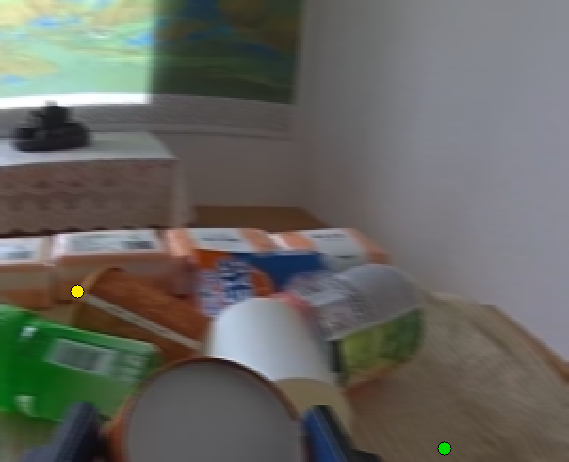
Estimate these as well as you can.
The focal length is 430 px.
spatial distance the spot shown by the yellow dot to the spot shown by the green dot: 32.7 centimetres.
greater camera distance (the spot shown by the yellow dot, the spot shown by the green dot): The spot shown by the yellow dot.
